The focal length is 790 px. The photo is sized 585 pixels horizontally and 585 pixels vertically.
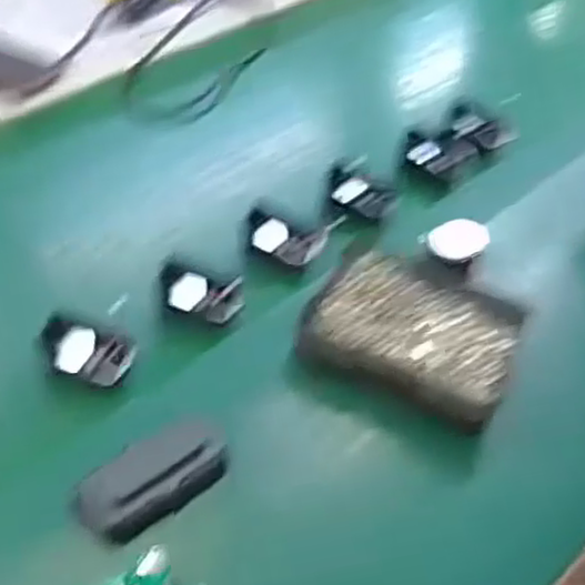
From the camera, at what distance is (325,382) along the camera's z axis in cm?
61.9

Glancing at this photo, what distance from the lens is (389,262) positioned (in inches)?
26.33

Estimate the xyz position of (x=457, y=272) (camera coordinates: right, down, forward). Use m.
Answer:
(0.138, -0.016, 0.670)

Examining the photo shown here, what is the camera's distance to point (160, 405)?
64.6cm

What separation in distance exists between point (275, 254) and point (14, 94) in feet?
1.286

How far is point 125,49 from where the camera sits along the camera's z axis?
3.164 ft

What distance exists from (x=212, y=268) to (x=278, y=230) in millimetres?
69

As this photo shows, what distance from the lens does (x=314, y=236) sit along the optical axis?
0.714 metres

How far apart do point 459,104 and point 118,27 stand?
1.426 ft

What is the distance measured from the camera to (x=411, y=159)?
836 millimetres

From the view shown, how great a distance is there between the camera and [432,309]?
645 mm

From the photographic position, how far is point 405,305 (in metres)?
0.649

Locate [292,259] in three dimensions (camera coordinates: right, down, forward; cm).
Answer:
(-0.1, -2.9, 71.6)

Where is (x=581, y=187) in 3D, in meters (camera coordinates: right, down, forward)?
(0.303, -0.110, 0.851)

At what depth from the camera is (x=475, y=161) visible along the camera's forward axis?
34.40 inches

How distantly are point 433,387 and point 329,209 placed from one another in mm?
237
